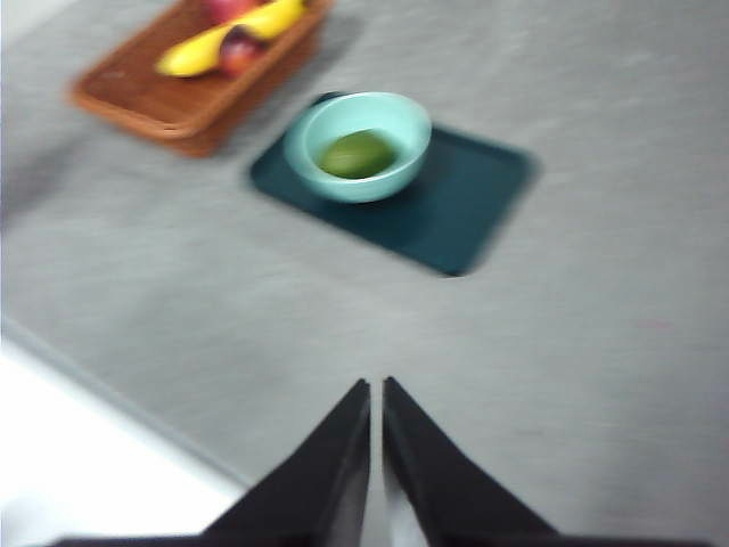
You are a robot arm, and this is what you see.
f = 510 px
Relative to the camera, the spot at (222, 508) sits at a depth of 0.36m.
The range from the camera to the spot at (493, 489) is 0.08m.
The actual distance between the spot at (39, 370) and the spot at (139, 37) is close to 0.40m.
